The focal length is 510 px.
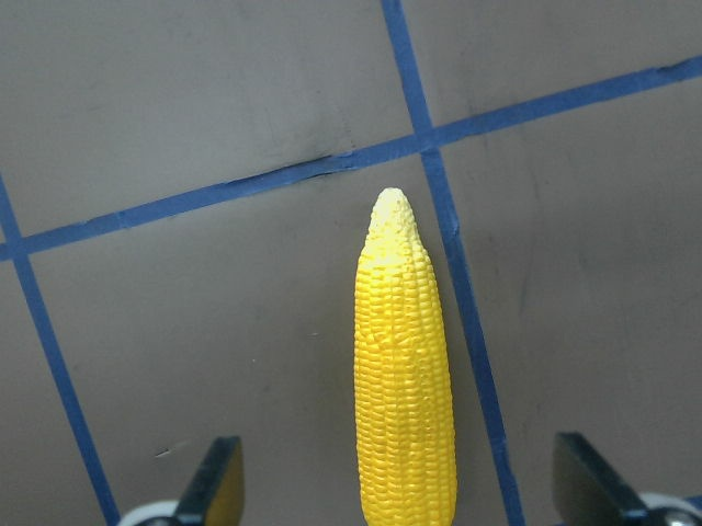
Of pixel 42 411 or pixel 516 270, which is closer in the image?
pixel 516 270

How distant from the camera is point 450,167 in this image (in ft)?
0.885

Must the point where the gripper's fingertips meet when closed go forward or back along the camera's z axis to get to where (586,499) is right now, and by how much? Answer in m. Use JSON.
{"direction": "back", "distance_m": 0.037}

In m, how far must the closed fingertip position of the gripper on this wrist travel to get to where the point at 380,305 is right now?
0.091

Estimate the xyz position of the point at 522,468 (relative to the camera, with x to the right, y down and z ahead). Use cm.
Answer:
(9.7, 12.0, 29.4)

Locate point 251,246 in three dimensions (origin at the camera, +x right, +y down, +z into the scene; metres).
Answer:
(-0.058, -0.009, 0.281)

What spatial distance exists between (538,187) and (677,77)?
0.288 feet

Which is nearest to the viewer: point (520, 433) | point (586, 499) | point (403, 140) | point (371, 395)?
point (586, 499)

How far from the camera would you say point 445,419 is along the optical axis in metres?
0.254

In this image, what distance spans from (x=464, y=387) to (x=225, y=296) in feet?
0.475

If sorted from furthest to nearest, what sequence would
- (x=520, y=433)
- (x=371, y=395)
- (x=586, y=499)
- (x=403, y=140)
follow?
(x=520, y=433)
(x=403, y=140)
(x=371, y=395)
(x=586, y=499)

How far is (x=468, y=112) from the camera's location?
265mm

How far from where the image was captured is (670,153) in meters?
0.264

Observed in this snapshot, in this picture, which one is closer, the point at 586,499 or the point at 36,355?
the point at 586,499

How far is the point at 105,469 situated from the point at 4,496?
6.9cm

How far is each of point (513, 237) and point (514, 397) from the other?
9.1cm

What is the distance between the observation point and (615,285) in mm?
275

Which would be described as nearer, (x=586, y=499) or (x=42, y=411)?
(x=586, y=499)

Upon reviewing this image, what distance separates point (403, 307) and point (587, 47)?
0.163 meters

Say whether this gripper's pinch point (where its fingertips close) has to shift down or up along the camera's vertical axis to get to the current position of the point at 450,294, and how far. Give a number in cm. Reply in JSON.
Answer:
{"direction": "up", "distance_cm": 4.1}

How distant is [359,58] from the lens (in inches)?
10.38

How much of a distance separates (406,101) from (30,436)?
0.968ft

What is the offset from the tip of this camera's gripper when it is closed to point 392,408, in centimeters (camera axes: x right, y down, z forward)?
(0.6, 1.2, 8.3)

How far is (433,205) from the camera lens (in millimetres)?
273

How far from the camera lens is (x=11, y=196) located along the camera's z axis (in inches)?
11.14

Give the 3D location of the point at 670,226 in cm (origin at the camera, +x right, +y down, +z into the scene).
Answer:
(16.7, -1.9, 26.9)

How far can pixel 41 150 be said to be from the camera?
0.278m
